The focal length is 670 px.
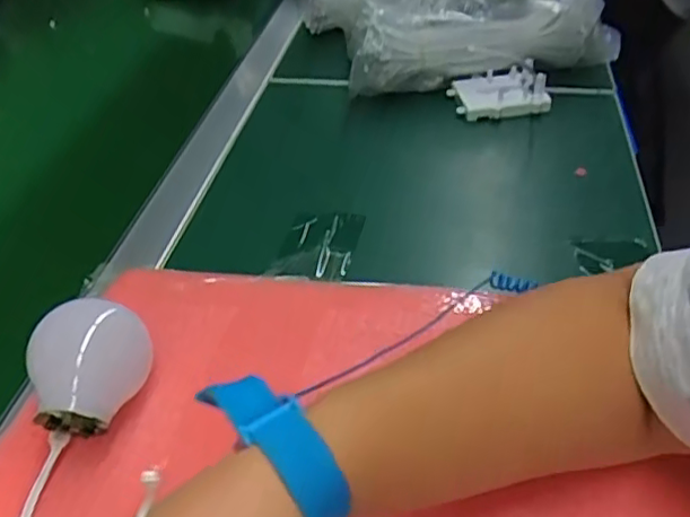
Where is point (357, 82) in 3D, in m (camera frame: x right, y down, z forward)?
(0.012, -0.171, 0.658)

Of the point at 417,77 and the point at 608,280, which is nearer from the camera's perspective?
the point at 608,280

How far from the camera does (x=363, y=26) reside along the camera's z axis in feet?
2.152

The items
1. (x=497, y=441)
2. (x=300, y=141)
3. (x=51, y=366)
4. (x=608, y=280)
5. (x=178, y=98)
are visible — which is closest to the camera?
(x=497, y=441)

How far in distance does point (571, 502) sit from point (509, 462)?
0.050m

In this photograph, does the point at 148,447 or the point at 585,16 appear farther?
the point at 585,16

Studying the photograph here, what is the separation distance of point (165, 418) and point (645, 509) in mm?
251

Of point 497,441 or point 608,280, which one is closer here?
point 497,441

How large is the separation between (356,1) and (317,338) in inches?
18.22

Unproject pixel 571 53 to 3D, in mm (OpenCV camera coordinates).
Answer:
(217, -196, 631)

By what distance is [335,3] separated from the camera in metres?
0.774

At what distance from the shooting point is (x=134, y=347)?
37.5 centimetres

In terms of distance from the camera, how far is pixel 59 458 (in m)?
0.351

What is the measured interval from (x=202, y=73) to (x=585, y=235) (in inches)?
29.51

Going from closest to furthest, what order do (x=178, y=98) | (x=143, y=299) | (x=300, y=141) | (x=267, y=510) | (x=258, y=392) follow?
1. (x=267, y=510)
2. (x=258, y=392)
3. (x=143, y=299)
4. (x=300, y=141)
5. (x=178, y=98)

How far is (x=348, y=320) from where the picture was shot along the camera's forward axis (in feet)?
1.365

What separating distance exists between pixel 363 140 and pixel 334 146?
4.5 centimetres

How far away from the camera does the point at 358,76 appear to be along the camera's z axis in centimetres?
65.1

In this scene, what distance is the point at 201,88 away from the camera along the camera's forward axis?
1069mm

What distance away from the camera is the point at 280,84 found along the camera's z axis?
721mm

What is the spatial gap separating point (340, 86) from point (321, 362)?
356 mm

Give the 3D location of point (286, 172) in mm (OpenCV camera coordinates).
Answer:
(-73, -108, 846)

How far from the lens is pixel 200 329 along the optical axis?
423mm
